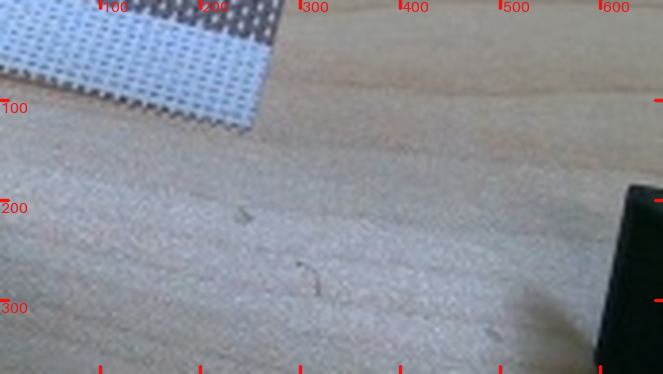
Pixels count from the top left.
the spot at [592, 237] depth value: 4.7 inches
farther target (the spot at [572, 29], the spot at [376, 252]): the spot at [572, 29]
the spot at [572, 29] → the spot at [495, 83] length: 0.7 inches
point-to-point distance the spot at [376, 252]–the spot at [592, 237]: 1.2 inches
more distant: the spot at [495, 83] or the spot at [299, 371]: the spot at [495, 83]
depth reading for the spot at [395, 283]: 4.4 inches
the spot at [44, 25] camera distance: 4.7 inches
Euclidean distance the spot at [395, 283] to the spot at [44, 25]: 2.5 inches
